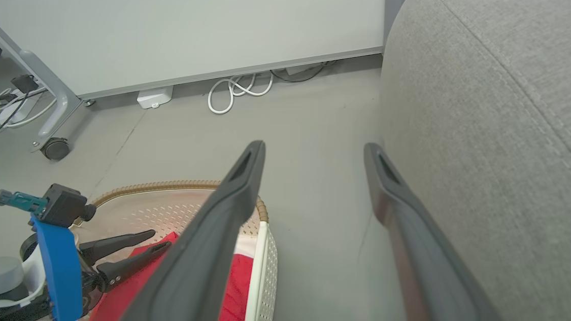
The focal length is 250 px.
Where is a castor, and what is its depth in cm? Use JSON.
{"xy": [56, 148], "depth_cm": 63.8}
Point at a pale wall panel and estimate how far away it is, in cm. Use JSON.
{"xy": [196, 17], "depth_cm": 56.7}
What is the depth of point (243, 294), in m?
0.29
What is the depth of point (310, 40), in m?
0.63
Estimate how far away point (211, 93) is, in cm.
74.3
